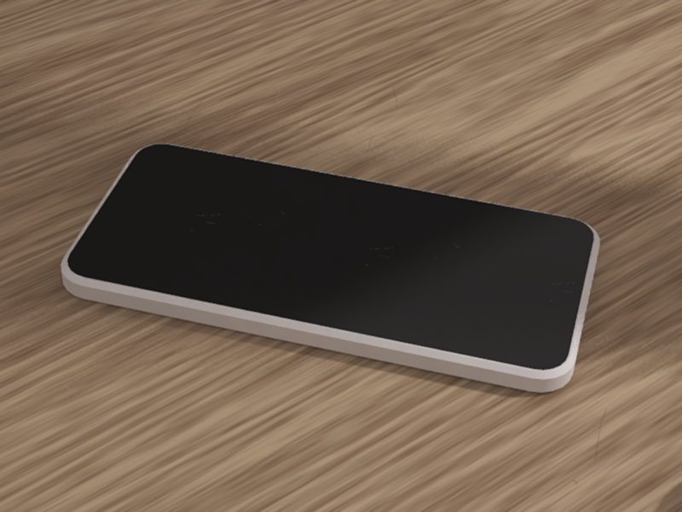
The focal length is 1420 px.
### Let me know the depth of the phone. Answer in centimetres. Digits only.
41.9

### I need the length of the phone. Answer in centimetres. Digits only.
15.1

